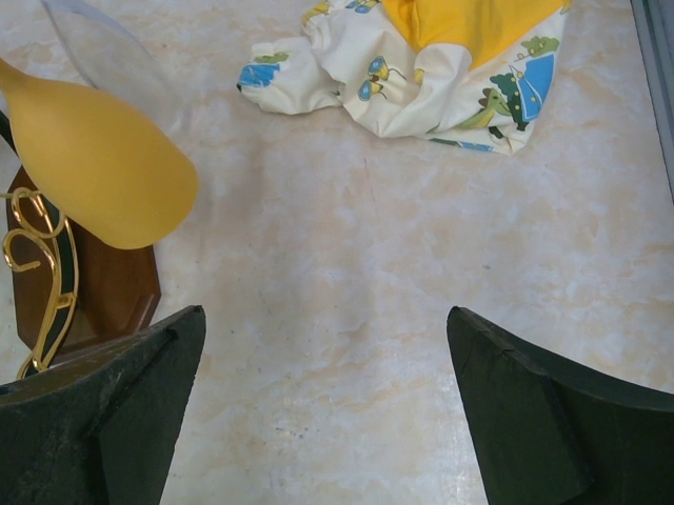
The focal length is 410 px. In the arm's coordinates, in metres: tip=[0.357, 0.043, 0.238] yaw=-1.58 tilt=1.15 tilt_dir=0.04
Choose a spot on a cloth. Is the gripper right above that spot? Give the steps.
Cloth: pixel (382, 63)
Where the gripper would land: (353, 347)
Gap right in the picture ≈ 0.030 m
Gap up in the picture ≈ 0.249 m
Picture right, in the arm's axes = (cos(yaw), sin(yaw)) = (cos(-1.58), sin(-1.58)) = (-0.009, -1.000)
Picture up, in the arm's axes = (-sin(yaw), cos(yaw)) = (1.000, -0.009)
Move = gap right × picture right + gap up × picture up = 0.030 × (-0.009, -1.000) + 0.249 × (1.000, -0.009) = (0.249, -0.032) m
Goal = tip + move = (0.357, 0.043) + (0.249, -0.032) = (0.606, 0.011) m
Distance to move = √(0.249² + (-0.032)²) = 0.251 m
Lined up (within 0.02 m)? 0.251 ≥ 0.02, so no
